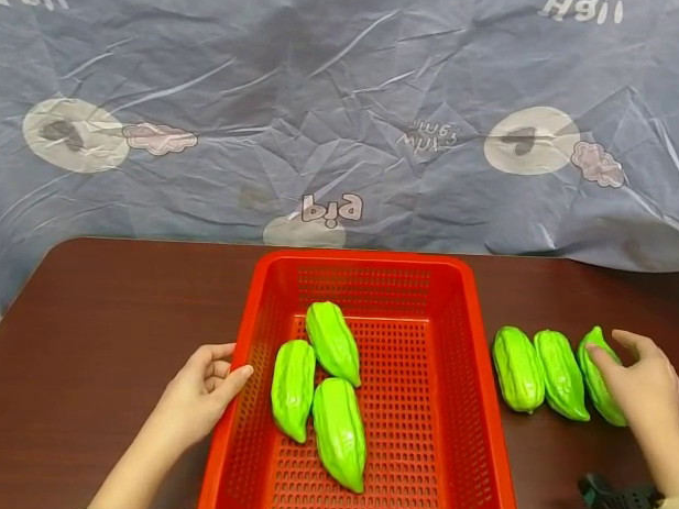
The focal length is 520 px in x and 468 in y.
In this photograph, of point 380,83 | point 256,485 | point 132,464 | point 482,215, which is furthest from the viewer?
point 482,215

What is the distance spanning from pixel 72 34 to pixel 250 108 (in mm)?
214

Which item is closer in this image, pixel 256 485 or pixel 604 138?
pixel 256 485

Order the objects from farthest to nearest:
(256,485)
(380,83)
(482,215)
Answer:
(482,215), (380,83), (256,485)

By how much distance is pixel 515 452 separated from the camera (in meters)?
0.612

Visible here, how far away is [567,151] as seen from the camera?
709mm

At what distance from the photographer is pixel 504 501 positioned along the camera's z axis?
0.463 m

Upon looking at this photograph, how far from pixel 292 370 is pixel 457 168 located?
399mm

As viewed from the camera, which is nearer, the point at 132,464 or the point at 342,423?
the point at 132,464

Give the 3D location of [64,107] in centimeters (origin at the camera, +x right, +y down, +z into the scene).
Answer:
(-35.2, -20.9, 66.5)

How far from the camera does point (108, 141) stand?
0.714 meters

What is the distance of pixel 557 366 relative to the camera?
24.33 inches

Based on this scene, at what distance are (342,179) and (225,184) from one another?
176mm

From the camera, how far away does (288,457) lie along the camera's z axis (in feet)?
1.933

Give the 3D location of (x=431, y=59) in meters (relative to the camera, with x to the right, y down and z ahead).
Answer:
(0.113, -0.266, 0.613)

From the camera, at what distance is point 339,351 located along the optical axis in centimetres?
62.9

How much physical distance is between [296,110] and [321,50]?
0.357 ft

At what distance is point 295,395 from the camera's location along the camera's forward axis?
0.590 meters

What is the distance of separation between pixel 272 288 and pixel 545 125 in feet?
1.447

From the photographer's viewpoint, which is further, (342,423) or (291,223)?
(291,223)

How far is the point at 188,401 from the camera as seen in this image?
0.485 meters

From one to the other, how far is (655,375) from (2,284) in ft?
2.651

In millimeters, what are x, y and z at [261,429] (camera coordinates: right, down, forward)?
(-82, 206, 582)
